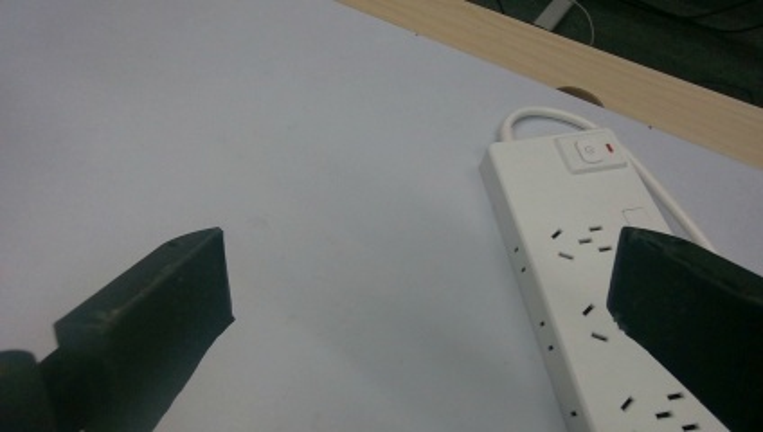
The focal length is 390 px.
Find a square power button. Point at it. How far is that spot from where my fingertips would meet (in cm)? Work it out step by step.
Where the fingertips would meet: at (411, 245), depth ≈ 11.2 cm
Square power button: at (592, 152), depth ≈ 24.3 cm
Ahead = object depth - fingertip depth = 24.3 - 11.2 = 13.1 cm
Right of the fingertips ≈ 12.4 cm
Down from the fingertips ≈ -4.9 cm
Straight-line distance = √(ahead² + right² + down²) = √(13.1² + 12.4² + (-4.9)²) = 18.7 cm
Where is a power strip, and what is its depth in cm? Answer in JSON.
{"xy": [567, 193], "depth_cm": 23.1}
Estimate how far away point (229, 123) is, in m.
0.29
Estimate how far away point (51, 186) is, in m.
0.27
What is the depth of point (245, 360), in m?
0.21
